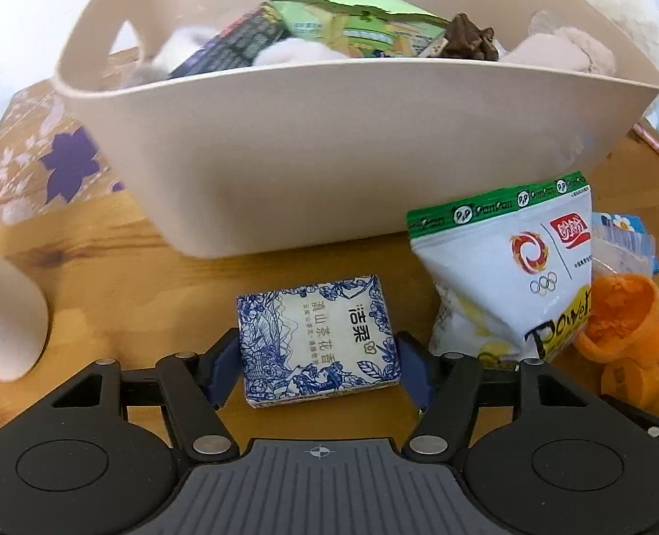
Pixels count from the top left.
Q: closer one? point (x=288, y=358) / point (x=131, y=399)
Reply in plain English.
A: The nearer one is point (x=131, y=399).
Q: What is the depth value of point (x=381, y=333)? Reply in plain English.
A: That's 0.119m.
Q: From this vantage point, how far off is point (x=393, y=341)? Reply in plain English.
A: It's about 0.118m away.
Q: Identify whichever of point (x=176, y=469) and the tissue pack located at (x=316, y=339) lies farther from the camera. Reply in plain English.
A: That would be the tissue pack located at (x=316, y=339).
